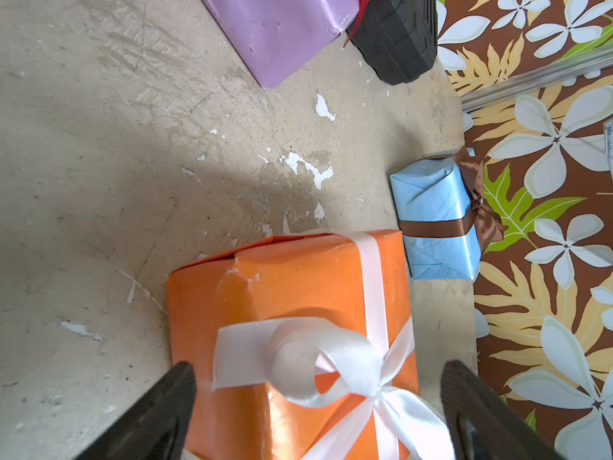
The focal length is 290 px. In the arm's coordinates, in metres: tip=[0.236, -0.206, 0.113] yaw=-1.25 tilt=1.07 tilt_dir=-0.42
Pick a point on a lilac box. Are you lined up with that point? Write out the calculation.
Lilac box: at (280, 9)
Spot straight below the gripper: (300, 373)
Gap right in the picture ~ 0.014 m, ignoring height (the point only appears left of the landing spot because of the viewpoint)
Gap up in the picture ~ 0.179 m
Picture right, in the arm's axes = (cos(yaw), sin(yaw)) = (cos(-1.25), sin(-1.25)) = (0.315, -0.949)
Picture up, in the arm's axes = (-sin(yaw), cos(yaw)) = (0.949, 0.315)
Move = gap right * picture right + gap up * picture up = 0.014 * (0.315, -0.949) + 0.179 * (0.949, 0.315) = (0.174, 0.043) m
New position = tip + move = (0.236, -0.206) + (0.174, 0.043) = (0.410, -0.163) m
Distance to move = sqrt(0.174**2 + 0.043**2) = 0.179 m
Lined up (within 0.02 m)? 0.179 >= 0.02, so no
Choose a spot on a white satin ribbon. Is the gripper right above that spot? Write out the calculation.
White satin ribbon: at (280, 351)
Spot straight below the gripper: (300, 373)
Gap right in the picture ~ -0.004 m
Gap up in the picture ~ 0.007 m
Picture right, in the arm's axes = (cos(yaw), sin(yaw)) = (cos(-1.25), sin(-1.25)) = (0.315, -0.949)
Picture up, in the arm's axes = (-sin(yaw), cos(yaw)) = (0.949, 0.315)
Move = gap right * picture right + gap up * picture up = -0.004 * (0.315, -0.949) + 0.007 * (0.949, 0.315) = (0.005, 0.006) m
New position = tip + move = (0.236, -0.206) + (0.005, 0.006) = (0.241, -0.200) m
Distance to move = sqrt(0.005**2 + 0.006**2) = 0.008 m
Lined up (within 0.02 m)? 0.008 < 0.02, so yes
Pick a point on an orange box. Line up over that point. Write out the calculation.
Orange box: at (286, 276)
Spot straight below the gripper: (300, 373)
Gap right in the picture ~ 0.003 m
Gap up in the picture ~ 0.031 m
Picture right, in the arm's axes = (cos(yaw), sin(yaw)) = (cos(-1.25), sin(-1.25)) = (0.315, -0.949)
Picture up, in the arm's axes = (-sin(yaw), cos(yaw)) = (0.949, 0.315)
Move = gap right * picture right + gap up * picture up = 0.003 * (0.315, -0.949) + 0.031 * (0.949, 0.315) = (0.030, 0.007) m
New position = tip + move = (0.236, -0.206) + (0.030, 0.007) = (0.266, -0.199) m
Distance to move = sqrt(0.030**2 + 0.007**2) = 0.031 m
Lined up already (within 0.02 m)? 0.031 >= 0.02, so no
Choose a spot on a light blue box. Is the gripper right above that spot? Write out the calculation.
Light blue box: at (427, 186)
Spot straight below the gripper: (300, 373)
Gap right in the picture ~ 0.253 m
Gap up in the picture ~ 0.135 m
Picture right, in the arm's axes = (cos(yaw), sin(yaw)) = (cos(-1.25), sin(-1.25)) = (0.315, -0.949)
Picture up, in the arm's axes = (-sin(yaw), cos(yaw)) = (0.949, 0.315)
Move = gap right * picture right + gap up * picture up = 0.253 * (0.315, -0.949) + 0.135 * (0.949, 0.315) = (0.208, -0.198) m
New position = tip + move = (0.236, -0.206) + (0.208, -0.198) = (0.444, -0.404) m
Distance to move = sqrt(0.208**2 + (-0.198)**2) = 0.287 m
Lined up (within 0.02 m)? 0.287 >= 0.02, so no
